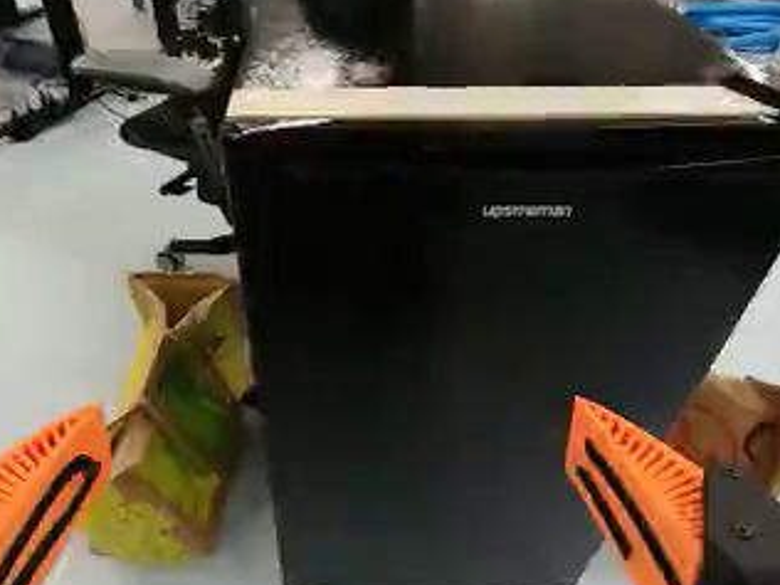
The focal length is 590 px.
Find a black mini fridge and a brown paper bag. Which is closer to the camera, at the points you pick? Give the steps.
Black mini fridge: pixel (519, 245), depth ≈ 47.6 cm
Brown paper bag: pixel (744, 423), depth ≈ 88.0 cm
Depths: 47.6 < 88.0
Answer: black mini fridge
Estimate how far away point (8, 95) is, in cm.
238.1
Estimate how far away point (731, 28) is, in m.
2.715
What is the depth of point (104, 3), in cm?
327.9
